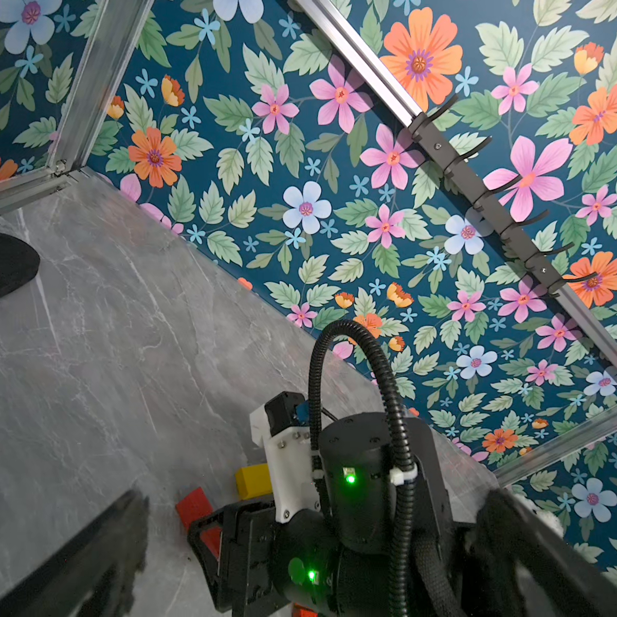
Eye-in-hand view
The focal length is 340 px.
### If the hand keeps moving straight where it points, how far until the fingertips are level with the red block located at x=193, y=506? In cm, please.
approximately 15.5 centimetres

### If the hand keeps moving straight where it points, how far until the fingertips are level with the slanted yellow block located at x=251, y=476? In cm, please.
approximately 21.2 centimetres

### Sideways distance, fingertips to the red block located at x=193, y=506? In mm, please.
124 millimetres left

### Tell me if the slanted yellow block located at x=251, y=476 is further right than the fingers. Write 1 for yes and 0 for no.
0

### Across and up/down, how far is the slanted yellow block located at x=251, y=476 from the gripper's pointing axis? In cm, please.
8.1 centimetres left, then 25.1 centimetres down

